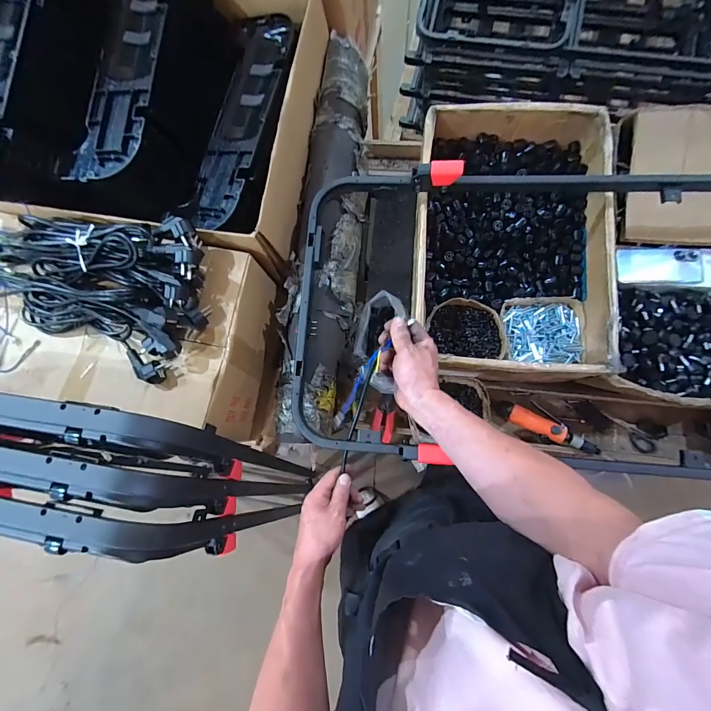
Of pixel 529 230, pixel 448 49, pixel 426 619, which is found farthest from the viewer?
pixel 448 49

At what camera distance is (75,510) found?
1.471 ft

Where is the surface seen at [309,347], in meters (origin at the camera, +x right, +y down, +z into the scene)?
(-0.082, -0.014, 0.630)

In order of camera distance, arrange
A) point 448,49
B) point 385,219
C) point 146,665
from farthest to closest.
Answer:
point 146,665 > point 448,49 > point 385,219

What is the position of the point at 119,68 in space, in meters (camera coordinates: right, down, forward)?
(-0.424, -0.517, 0.634)

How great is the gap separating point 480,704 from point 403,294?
0.702 meters

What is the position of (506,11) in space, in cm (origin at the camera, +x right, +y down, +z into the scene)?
(70.2, -159.8, 163.8)

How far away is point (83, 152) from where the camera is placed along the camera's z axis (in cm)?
61.8

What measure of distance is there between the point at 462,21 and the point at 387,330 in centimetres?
183.1

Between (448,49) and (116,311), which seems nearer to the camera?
(116,311)

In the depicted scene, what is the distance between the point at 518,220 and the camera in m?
0.756

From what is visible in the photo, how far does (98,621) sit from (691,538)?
2.050m

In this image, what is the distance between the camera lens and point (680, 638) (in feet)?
0.657

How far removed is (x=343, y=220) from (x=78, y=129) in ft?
1.667

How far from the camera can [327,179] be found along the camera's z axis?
0.689 metres

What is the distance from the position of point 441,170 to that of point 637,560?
582mm

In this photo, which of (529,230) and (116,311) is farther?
(529,230)

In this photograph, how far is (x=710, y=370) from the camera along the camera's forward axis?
2.255ft

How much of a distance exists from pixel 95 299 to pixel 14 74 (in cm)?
38.3

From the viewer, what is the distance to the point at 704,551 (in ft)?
0.836

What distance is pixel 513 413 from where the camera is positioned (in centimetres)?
77.4

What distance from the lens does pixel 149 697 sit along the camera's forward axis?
4.649 ft
